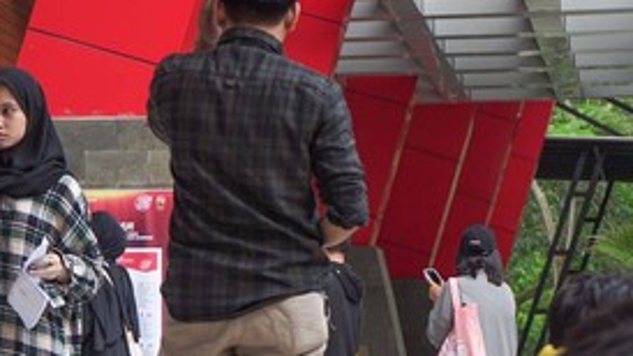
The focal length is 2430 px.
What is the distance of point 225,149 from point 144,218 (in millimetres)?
6832

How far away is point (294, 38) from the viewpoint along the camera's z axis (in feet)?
62.3

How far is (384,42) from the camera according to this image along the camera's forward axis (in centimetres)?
2232

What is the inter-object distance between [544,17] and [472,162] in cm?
938

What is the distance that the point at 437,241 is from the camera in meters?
27.7

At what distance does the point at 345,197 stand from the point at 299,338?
38cm

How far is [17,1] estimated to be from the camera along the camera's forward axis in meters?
22.0

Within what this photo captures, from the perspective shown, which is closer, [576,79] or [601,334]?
[601,334]

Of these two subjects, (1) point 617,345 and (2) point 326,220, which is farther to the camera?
(2) point 326,220

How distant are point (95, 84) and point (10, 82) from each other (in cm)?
644

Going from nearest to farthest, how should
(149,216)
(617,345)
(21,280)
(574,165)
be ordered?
(617,345) → (21,280) → (149,216) → (574,165)

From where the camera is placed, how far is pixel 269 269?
611 cm

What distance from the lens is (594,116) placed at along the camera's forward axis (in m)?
45.3

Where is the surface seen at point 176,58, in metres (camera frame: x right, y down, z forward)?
(-0.37, -0.31, 6.35)

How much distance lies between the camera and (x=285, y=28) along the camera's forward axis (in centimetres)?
638

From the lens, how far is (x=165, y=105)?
6290mm

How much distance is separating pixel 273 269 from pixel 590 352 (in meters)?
3.69

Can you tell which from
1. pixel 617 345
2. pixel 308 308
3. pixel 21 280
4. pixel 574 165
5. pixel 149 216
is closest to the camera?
pixel 617 345

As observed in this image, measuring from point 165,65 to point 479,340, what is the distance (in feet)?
23.3

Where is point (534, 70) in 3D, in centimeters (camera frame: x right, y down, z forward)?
(209, -103, 2327)

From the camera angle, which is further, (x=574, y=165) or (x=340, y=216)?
(x=574, y=165)

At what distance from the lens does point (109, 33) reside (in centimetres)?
1425

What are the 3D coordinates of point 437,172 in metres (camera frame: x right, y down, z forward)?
(1.39, -0.07, 27.80)
